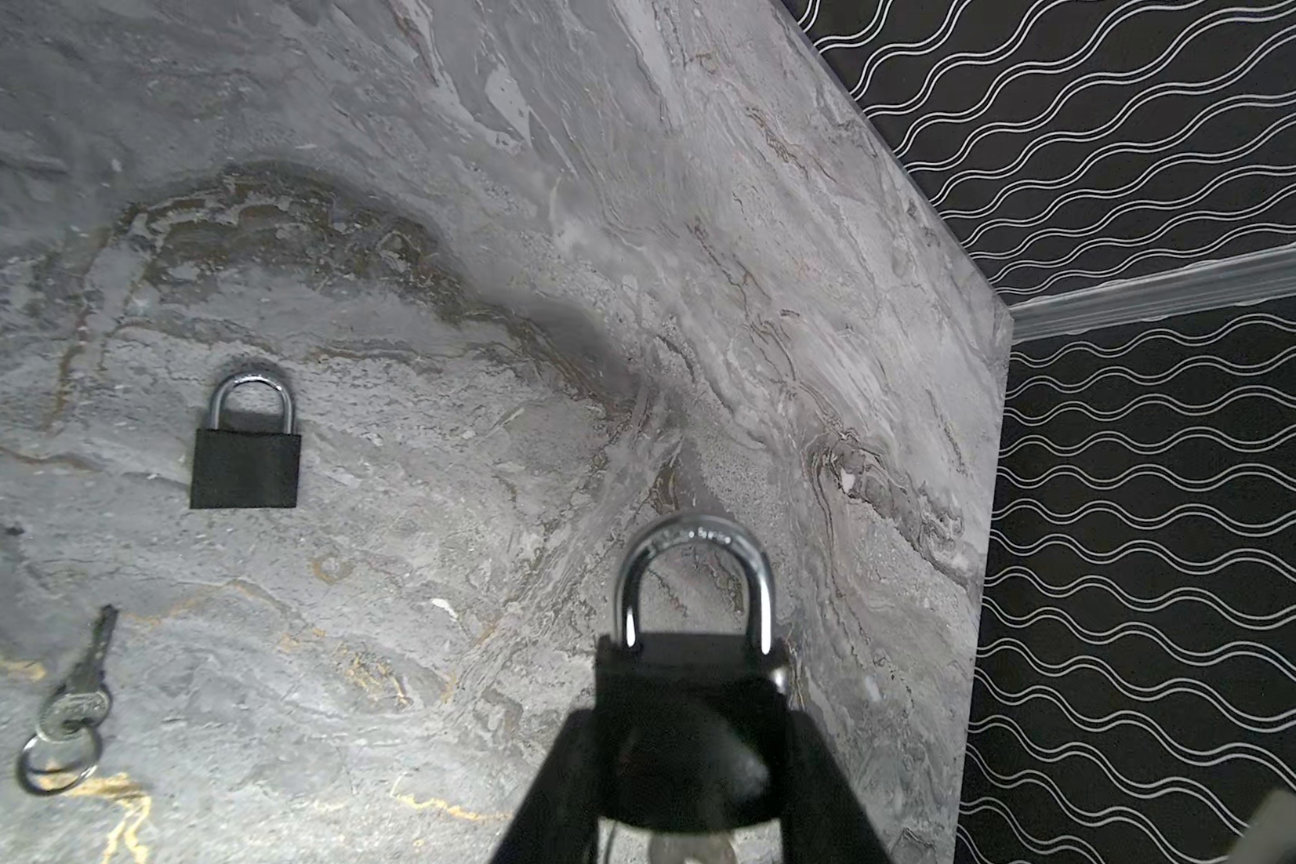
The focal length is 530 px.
Looking at this picture, how long is the dark padlock @ column 245, row 462? (Unit: inches) Just the number. 1.9
Find the depth of the silver shackle @ column 688, row 527. (Unit: inches) Just the number. 3.5
